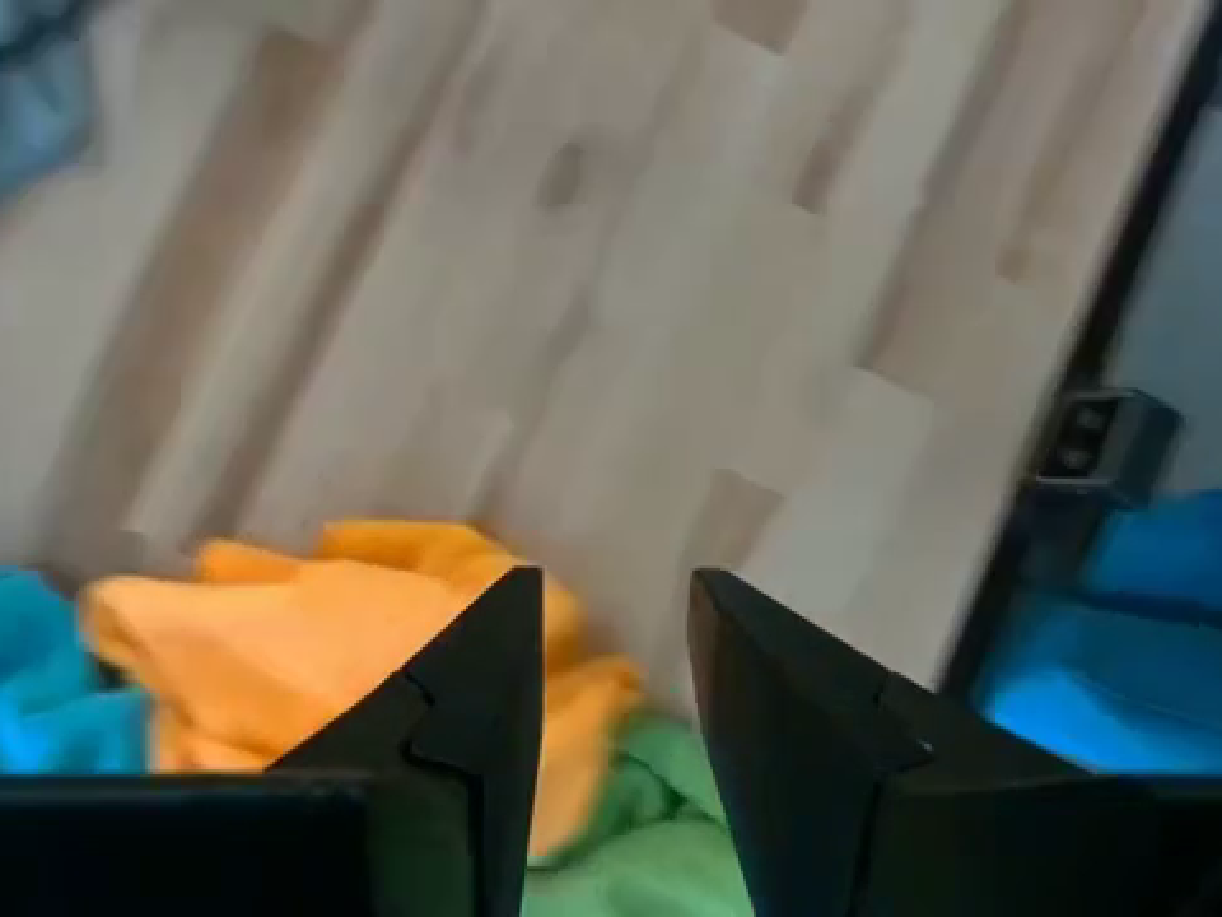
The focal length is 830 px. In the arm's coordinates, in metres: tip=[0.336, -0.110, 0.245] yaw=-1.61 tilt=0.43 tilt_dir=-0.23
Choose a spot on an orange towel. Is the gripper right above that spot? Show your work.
Orange towel: pixel (332, 625)
Going straight down, the gripper lands at: (529, 551)
Offset right in the image ≈ -0.076 m
Offset up in the image ≈ -0.025 m
Image right, in the arm's axes = (cos(yaw), sin(yaw)) = (cos(-1.61), sin(-1.61)) = (-0.039, -0.999)
Image up, in the arm's axes = (-sin(yaw), cos(yaw)) = (0.999, -0.039)
Move = offset right × image right + offset up × image up = -0.076 × (-0.039, -0.999) + (-0.025) × (0.999, -0.039) = (-0.022, 0.077) m
Target = tip + move = (0.336, -0.110) + (-0.022, 0.077) = (0.314, -0.033) m
Length of the move = √((-0.022)² + 0.077²) = 0.080 m
Lined up (within 0.02 m)? 0.080 ≥ 0.02, so no
